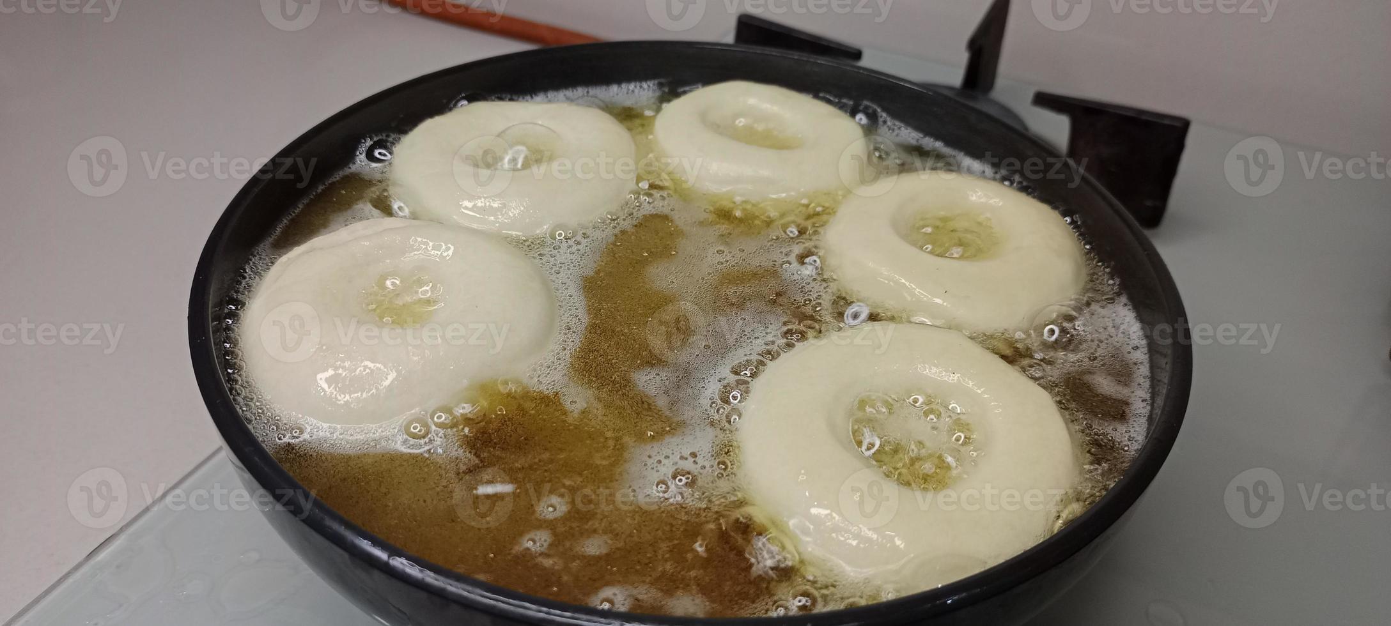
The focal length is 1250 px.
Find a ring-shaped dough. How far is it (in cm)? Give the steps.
Position in the image: (878, 504)
Edge pixels: (739, 432), (1076, 479)
Size in the image = sqrt((1076 - 739)^2 + (479 - 432)^2) = 340 px
True size ≈ 9.3 cm
Distance from the camera = focal length * true size / size in the image = 1250 * 9.3 / 340 = 34.2 cm
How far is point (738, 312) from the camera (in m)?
0.405
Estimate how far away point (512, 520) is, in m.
0.338
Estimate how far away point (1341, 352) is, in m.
0.482
